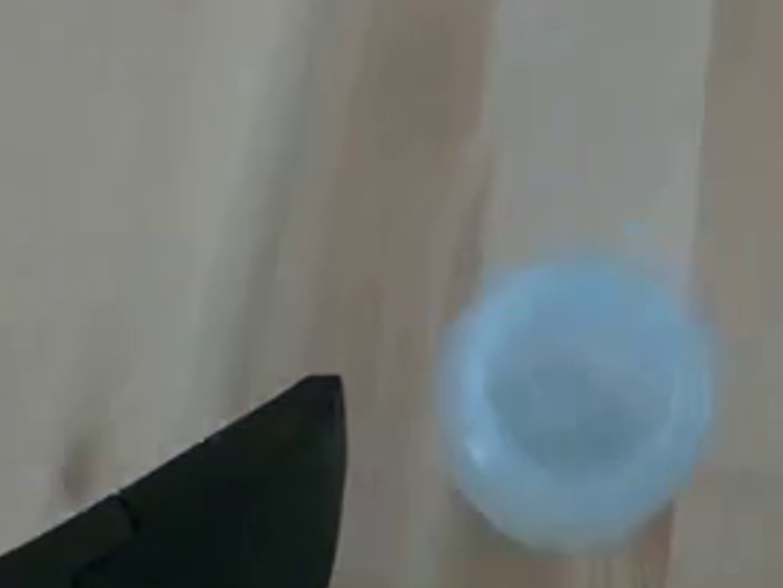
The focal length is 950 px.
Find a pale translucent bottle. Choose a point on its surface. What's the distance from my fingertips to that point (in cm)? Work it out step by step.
Where the fingertips would meet: at (580, 419), depth ~ 11.0 cm
Pale translucent bottle: at (569, 400), depth ~ 16.5 cm
Ahead = object depth - fingertip depth = 16.5 - 11.0 = 5.5 cm
Right of the fingertips ~ 0.3 cm
Down from the fingertips ~ 0.6 cm
Total distance = sqrt(ahead**2 + right**2 + down**2) = sqrt(5.5**2 + 0.3**2 + 0.6**2) = 5.5 cm
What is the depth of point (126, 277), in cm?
17.5
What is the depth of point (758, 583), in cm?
15.6
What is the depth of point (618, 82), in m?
0.186
